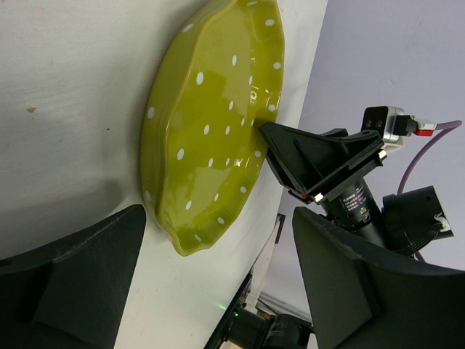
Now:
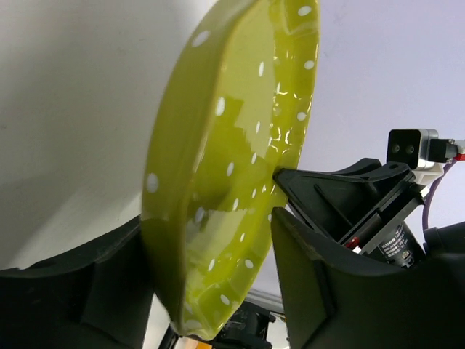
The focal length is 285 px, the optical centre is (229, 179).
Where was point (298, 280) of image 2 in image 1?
on the gripper
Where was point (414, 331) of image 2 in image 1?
on the gripper
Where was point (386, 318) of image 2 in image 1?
on the gripper
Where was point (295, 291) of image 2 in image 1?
on the gripper
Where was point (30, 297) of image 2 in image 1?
on the gripper
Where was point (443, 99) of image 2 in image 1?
out of view
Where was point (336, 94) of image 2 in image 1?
hidden
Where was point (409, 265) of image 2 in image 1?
on the gripper
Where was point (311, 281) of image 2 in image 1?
on the gripper
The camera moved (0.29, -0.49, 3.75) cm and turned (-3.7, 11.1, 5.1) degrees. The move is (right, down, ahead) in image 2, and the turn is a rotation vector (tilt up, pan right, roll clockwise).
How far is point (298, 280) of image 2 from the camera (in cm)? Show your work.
Same point in image 1: it moves with the camera, so can't triangulate
Estimated depth ~ 5.4 cm
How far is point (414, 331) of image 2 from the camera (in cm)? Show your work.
Same point in image 1: it moves with the camera, so can't triangulate
Estimated depth ~ 2.9 cm
